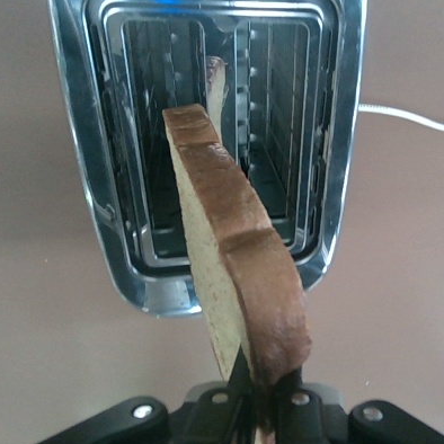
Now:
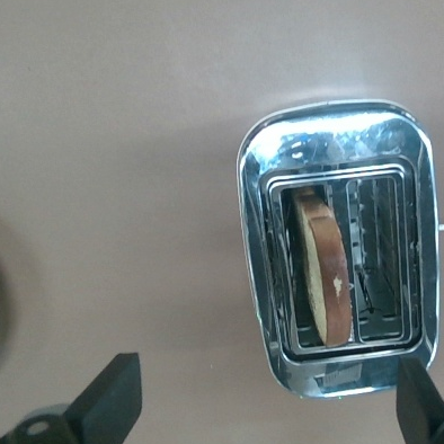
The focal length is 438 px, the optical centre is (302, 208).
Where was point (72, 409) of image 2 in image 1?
on the gripper
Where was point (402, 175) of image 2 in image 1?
[321, 23]
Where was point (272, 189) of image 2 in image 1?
[108, 18]
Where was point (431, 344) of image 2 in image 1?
[326, 256]
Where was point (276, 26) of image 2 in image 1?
out of view
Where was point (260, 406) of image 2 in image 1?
[114, 302]
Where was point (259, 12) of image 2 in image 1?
out of view
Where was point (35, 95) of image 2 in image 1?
out of view
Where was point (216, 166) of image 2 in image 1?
out of view
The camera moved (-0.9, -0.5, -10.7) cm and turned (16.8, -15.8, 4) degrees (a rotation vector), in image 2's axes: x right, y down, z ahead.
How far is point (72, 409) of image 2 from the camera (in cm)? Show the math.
Match in image 1: it moves with the camera, so can't triangulate
Depth by eye ≈ 11.5 cm
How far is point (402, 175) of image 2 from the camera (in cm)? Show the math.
Match in image 1: (321, 23)
Lens distortion: small
With the camera's turn undone = (321, 23) rotated by (-16.8, 15.8, -4) degrees = (433, 152)
Parallax in x = 433 - 402 = 31 px
Pixels from centre = 433 - 302 = 131 px
Depth = (focal length · move right - pixels from centre · move ahead) / parallax = (438 · (-0.9) - 131 · (-10.7)) / 31 = (-394.2 - (-1401.7)) / 31 = 1007.5 / 31 = 32.5 cm
